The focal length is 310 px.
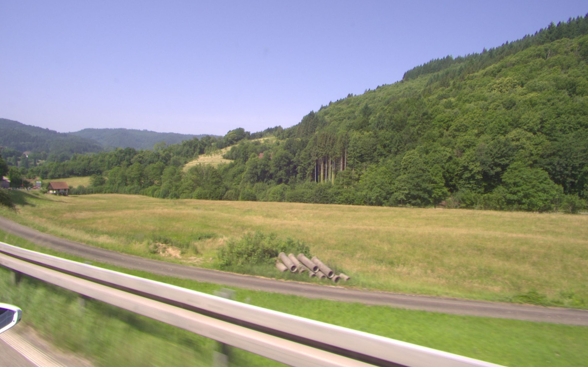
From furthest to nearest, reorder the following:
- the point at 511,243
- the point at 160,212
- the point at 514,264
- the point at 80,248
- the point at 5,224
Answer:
the point at 160,212 > the point at 511,243 > the point at 514,264 > the point at 5,224 > the point at 80,248

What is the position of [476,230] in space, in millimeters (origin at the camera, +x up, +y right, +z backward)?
(-7891, 31523, -52860)

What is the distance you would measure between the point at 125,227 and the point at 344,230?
43.0 meters

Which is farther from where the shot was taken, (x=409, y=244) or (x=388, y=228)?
(x=388, y=228)

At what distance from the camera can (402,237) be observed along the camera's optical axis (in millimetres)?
47905

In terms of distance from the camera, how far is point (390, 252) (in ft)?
139

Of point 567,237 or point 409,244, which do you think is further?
point 567,237

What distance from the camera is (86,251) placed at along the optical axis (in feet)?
90.4

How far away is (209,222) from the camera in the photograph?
215ft

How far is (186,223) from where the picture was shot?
211ft

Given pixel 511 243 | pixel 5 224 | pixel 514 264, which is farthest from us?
pixel 511 243

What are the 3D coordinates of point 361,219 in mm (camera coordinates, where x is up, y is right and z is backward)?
(-8430, 16577, -74848)

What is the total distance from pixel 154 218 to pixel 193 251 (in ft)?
143

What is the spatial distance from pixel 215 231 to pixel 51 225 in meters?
25.7

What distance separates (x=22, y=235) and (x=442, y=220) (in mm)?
73993

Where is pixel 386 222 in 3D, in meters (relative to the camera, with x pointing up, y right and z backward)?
(-8.59, 20.83, -69.37)

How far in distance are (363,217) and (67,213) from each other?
75161 mm

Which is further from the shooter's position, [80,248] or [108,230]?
[108,230]

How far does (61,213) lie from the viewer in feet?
250

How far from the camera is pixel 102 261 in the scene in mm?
25332

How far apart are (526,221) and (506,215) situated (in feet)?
23.1

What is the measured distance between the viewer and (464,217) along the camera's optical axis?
75592 mm

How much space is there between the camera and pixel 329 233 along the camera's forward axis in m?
52.6
